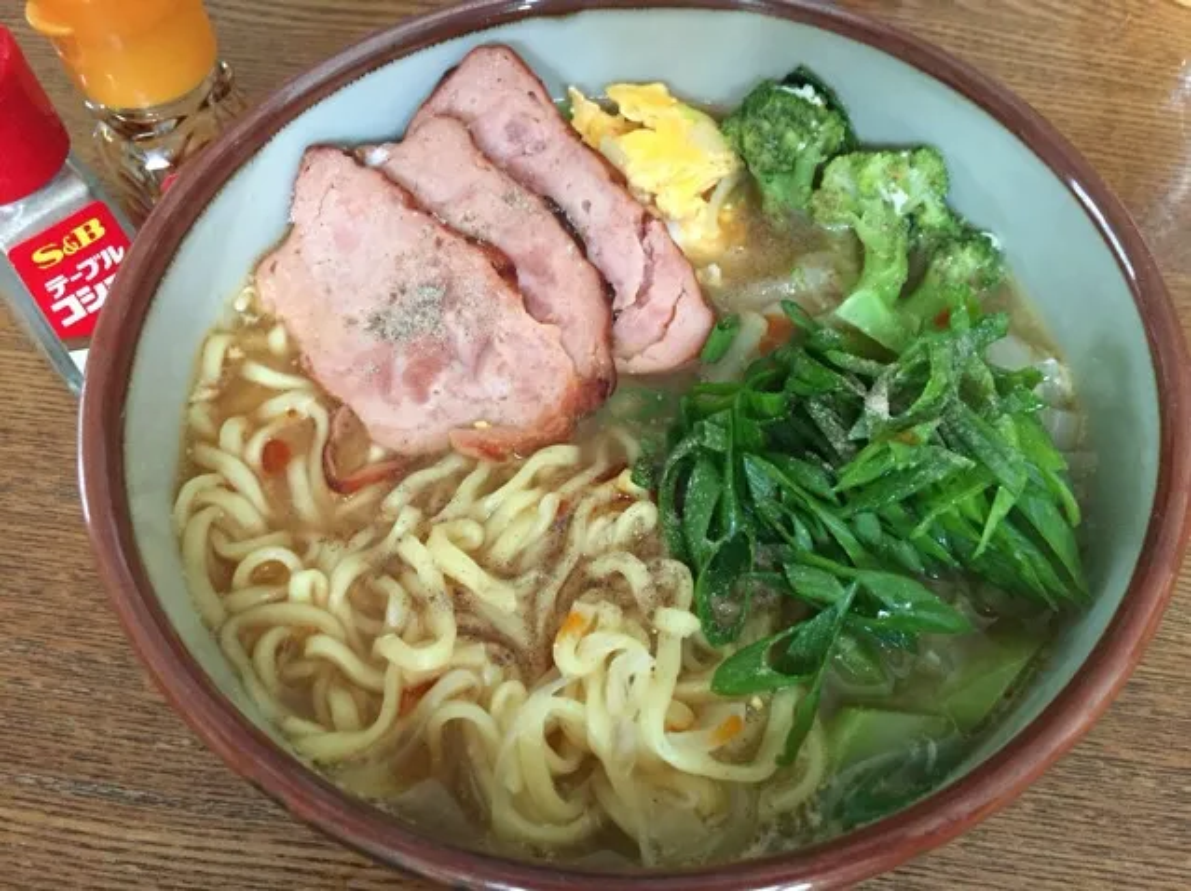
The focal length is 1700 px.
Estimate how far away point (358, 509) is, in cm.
30.9
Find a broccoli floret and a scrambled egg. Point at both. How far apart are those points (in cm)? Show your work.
Broccoli floret: pixel (884, 228), depth ≈ 32.4 cm
Scrambled egg: pixel (664, 155), depth ≈ 33.0 cm
Difference across the image ≈ 4.4 cm
Depth difference = 33.0 - 32.4 = 0.6 cm
Distance = sqrt(difference across the image^2 + depth difference^2) = sqrt(4.4^2 + 0.6^2) = 4.4 cm
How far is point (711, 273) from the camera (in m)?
0.335
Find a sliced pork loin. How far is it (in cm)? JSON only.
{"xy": [584, 200], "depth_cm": 32.5}
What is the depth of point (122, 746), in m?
0.284
